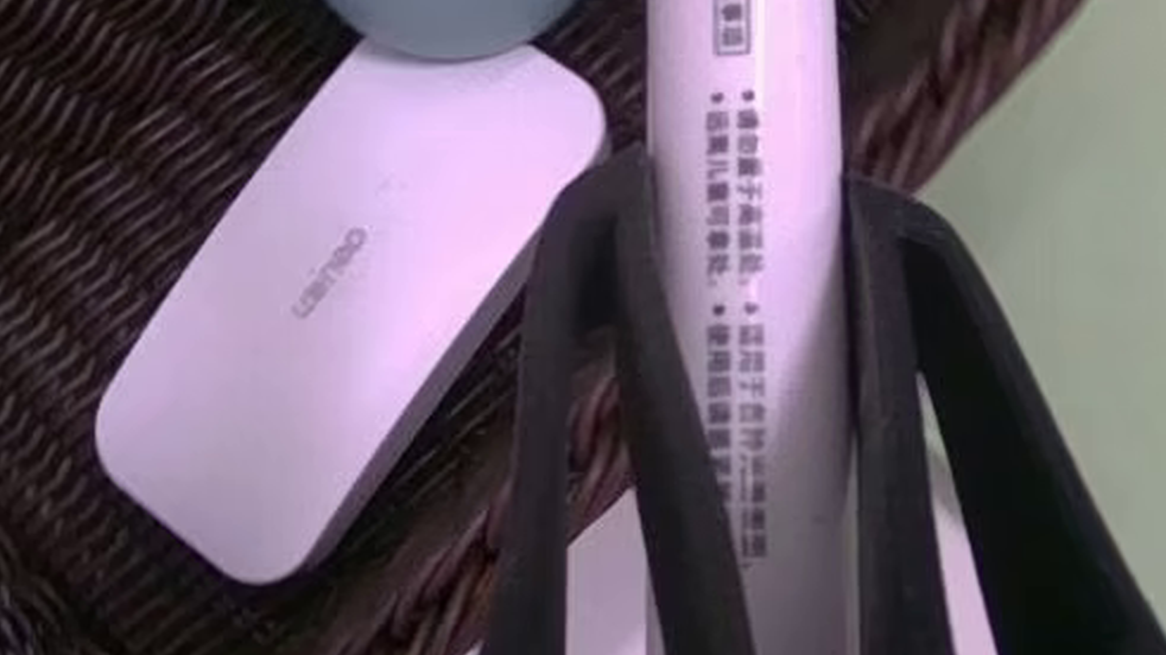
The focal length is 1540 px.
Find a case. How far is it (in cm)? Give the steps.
Pixel: (345, 314)
Edge pixels: (168, 527), (523, 48)
Size in the image = sqrt((523 - 168)^2 + (527 - 48)^2) = 596 px
Actual size: about 13.0 cm
Distance from the camera = focal length * actual size / size in the image = 1540 * 13.0 / 596 = 33.6 cm
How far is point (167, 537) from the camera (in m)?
0.363
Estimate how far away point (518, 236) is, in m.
0.327
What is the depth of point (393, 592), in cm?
26.1
